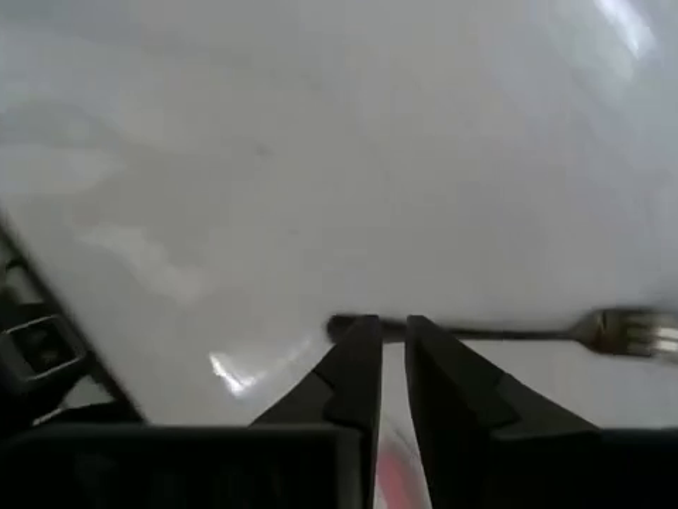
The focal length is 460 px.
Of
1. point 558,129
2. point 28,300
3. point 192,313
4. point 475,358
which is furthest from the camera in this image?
point 28,300

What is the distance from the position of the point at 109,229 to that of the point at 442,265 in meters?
0.255

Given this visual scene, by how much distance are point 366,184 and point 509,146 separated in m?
0.077

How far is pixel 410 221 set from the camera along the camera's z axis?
0.247m

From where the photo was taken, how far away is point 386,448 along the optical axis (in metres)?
0.282

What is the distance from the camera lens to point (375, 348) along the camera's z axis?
0.085m

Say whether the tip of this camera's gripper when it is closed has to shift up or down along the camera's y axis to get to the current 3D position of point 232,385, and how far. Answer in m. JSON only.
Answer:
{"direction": "down", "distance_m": 0.075}

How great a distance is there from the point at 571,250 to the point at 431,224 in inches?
2.75

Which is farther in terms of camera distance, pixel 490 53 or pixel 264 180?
pixel 264 180

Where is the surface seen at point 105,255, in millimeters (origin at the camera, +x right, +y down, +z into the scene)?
(-182, 1, 357)

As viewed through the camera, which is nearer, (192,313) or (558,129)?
(558,129)

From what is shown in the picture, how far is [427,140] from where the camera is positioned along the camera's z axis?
0.770 ft

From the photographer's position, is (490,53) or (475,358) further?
(490,53)

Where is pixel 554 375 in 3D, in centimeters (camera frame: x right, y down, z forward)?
(11.1, 6.2, 22.9)

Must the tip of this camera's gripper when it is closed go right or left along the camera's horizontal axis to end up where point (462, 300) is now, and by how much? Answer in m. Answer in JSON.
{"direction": "right", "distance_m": 0.053}

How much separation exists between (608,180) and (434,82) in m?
0.095

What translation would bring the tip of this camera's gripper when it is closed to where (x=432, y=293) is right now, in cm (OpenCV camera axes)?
(3.8, 0.2, 14.1)

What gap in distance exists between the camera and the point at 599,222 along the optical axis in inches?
8.17

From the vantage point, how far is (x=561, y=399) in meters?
0.231

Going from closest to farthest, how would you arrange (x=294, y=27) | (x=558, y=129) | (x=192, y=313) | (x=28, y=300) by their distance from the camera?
(x=558, y=129), (x=294, y=27), (x=192, y=313), (x=28, y=300)

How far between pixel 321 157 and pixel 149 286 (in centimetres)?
17.4

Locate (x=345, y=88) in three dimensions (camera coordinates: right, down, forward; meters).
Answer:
(0.004, -0.091, 0.248)

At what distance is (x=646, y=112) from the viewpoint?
192 mm

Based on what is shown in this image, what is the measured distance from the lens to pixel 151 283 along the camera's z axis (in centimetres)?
34.0

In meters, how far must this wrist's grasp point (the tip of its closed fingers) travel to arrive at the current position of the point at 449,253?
0.141

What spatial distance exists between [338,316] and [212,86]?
163 mm

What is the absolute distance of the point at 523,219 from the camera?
0.728 ft
